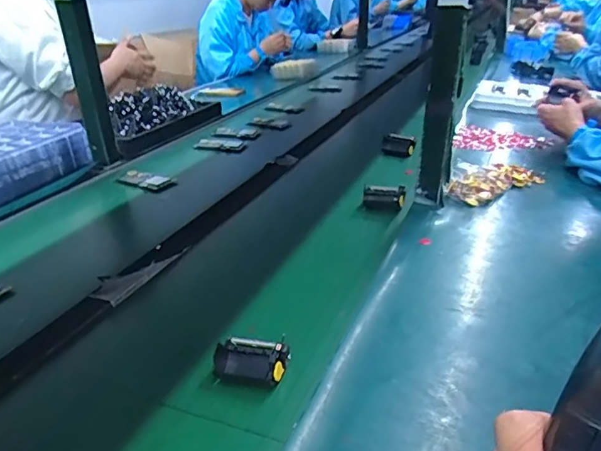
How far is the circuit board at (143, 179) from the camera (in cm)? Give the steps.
Endpoints: (122, 176), (172, 186)
Actual size: about 10.6 cm
Apparent size = sqrt((172 - 122)^2 + (186 - 176)^2) = 51 px
Focal length: about 490 px
Distance = focal length * actual size / apparent size = 490 * 10.6 / 51 = 101.8 cm
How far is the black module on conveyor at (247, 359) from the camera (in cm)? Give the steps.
Endpoints: (212, 357), (287, 367)
Actual size: about 8.0 cm
Apparent size = sqrt((287 - 212)^2 + (367 - 357)^2) = 76 px
Distance = focal length * actual size / apparent size = 490 * 8.0 / 76 = 51.6 cm
